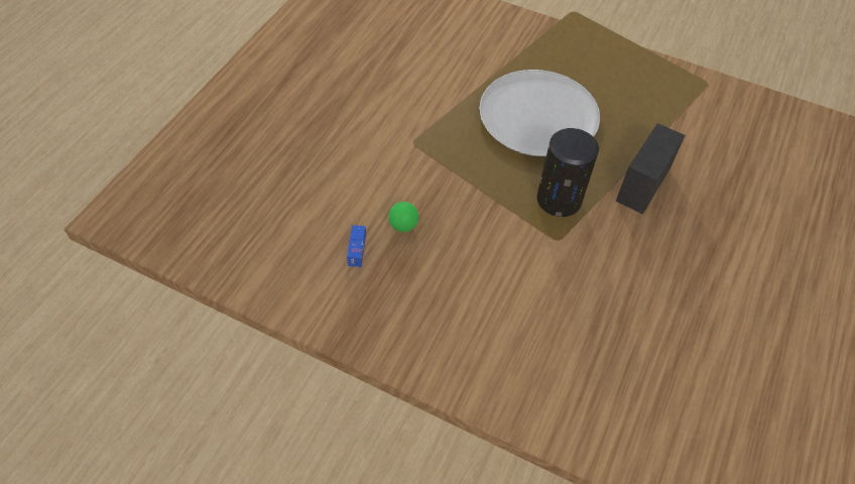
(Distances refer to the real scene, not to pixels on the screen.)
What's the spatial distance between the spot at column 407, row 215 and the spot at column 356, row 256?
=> ~91 millimeters.
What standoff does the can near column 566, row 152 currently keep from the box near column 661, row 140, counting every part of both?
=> ~51 millimeters.
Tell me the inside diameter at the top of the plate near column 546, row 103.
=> ~187 millimeters.
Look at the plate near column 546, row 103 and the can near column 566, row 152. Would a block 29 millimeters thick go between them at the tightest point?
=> Yes.
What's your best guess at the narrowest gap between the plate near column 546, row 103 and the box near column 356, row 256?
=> ~259 millimeters.
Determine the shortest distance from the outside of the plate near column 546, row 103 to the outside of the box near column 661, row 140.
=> ~79 millimeters.
